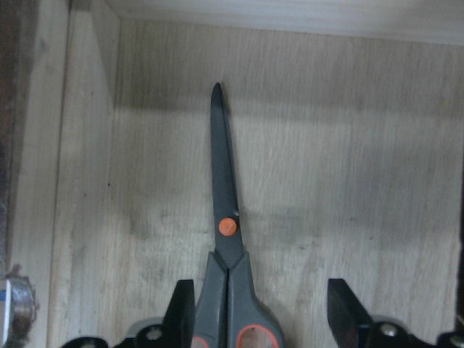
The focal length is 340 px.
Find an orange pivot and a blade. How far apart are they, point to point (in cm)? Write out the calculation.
Orange pivot: pixel (228, 225), depth ≈ 18.7 cm
Blade: pixel (229, 246), depth ≈ 18.8 cm
Offset in the image plane ≈ 1.2 cm
Depth offset = 18.8 − 18.7 = 0.1 cm
Straight-line distance = √(offset in the image plane² + depth offset²) = √(1.2² + 0.1²) = 1.2 cm
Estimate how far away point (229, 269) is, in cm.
18.8
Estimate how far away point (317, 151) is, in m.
0.192
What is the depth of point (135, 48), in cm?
19.2
